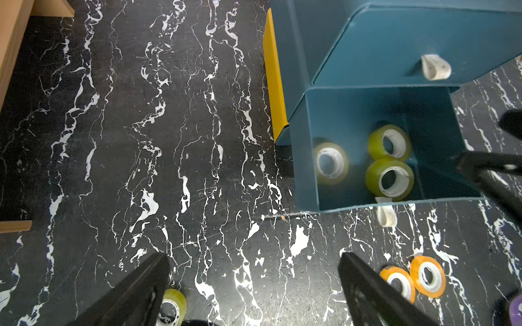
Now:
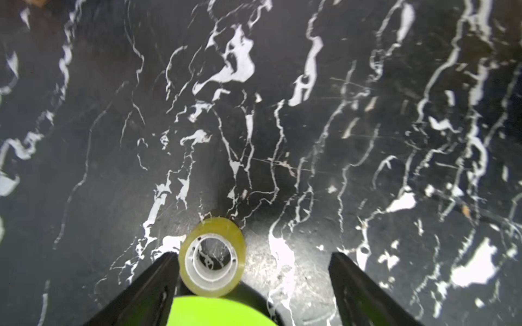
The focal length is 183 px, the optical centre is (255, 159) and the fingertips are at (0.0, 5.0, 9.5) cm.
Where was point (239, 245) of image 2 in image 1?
[178, 299]
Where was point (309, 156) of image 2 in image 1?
[201, 232]
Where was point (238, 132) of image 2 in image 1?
[160, 239]
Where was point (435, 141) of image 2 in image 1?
[255, 194]
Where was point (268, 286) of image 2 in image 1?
[205, 313]
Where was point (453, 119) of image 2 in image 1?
[258, 181]
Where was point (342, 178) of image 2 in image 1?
[221, 233]
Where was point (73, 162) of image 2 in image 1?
[68, 308]
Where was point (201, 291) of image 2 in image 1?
out of view
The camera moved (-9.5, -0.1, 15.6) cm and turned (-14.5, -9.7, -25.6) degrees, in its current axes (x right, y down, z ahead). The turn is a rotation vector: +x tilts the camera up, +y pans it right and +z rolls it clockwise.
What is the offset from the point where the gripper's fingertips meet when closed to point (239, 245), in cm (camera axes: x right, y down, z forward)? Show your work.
In image 1: (178, 299)
Lens distortion: small, but non-square pixels can throw off triangulation
Depth ≈ 12.8 cm
Right of the camera ≈ -1.1 cm
Down from the camera ≈ 5.7 cm
From the fingertips = (right, down, depth) − fingertips = (-1.1, 5.7, 12.8) − (0.0, 5.0, 9.5) = (-1.1, 0.7, 3.3) cm
Is that point where the fingertips would close? no
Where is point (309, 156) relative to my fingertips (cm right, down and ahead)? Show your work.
In image 1: (201, 232)
Lens distortion: small
Without the rotation = (201, 232) rotated by (14.5, 9.7, 25.6) degrees = (220, 161)
Shift in x = 220 − 309 = -89 px
Pixels from centre = 220 − 255 = -35 px
Depth = (focal length × move right − pixels from centre × move ahead) ÷ shift = (183 × (-9.5) − (-35) × 15.6) ÷ (-89) = (-1738.5 − (-546)) ÷ (-89) = -1192.5 ÷ (-89) = 13.4 cm
Right of the camera = (x − centre x) × depth ÷ focal length = (309 − 255) × 13.4 ÷ 183 = 4.0 cm
Down from the camera = (y − centre y) × depth ÷ focal length = (156 − 159) × 13.4 ÷ 183 = -0.2 cm
From the fingertips = (right, down, depth) − fingertips = (4.0, -0.2, 13.4) − (0.0, 5.0, 9.5) = (4.0, -5.2, 3.9) cm
Is that point where the fingertips would close? no
